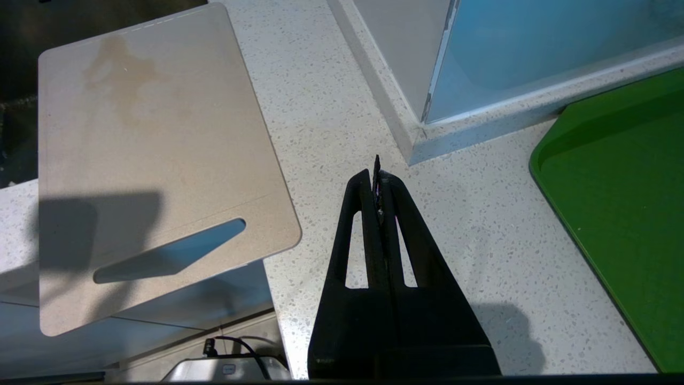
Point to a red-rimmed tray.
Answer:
I'd need a view that shows the red-rimmed tray, and this one doesn't.
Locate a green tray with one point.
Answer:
[614, 187]
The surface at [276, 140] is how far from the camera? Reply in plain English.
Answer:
Somewhere near 0.38 m.
